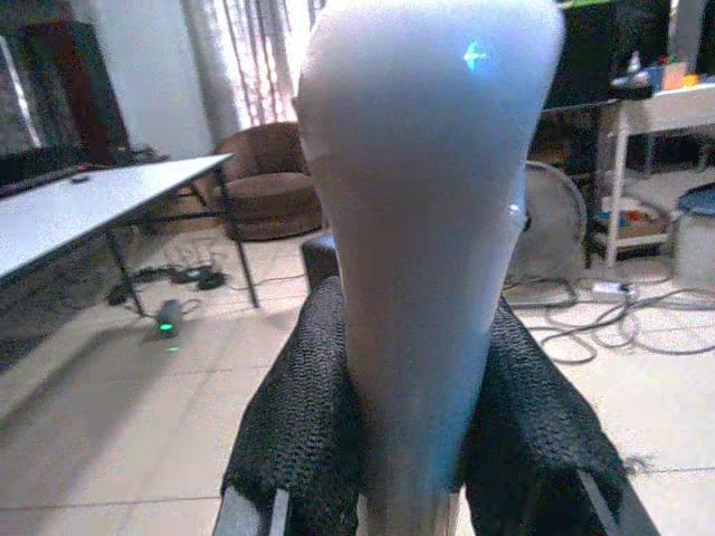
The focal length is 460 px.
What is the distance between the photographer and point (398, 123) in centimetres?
6.1

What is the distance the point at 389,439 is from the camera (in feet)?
0.213

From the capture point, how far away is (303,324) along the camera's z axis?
0.247 ft

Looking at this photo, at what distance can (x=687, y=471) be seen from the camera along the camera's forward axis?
94.5cm

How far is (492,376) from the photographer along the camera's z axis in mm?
69

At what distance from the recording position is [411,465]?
0.068 metres

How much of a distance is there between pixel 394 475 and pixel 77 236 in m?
0.999

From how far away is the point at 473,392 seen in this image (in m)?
0.064

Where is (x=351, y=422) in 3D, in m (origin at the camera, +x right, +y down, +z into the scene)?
(-0.001, 0.021, 0.061)

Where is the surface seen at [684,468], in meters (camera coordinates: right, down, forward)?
(0.679, 0.420, 0.953)

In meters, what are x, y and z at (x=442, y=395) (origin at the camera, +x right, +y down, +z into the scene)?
(0.011, 0.017, 0.061)

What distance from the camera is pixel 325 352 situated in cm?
6.8

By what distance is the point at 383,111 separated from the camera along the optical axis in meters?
0.061
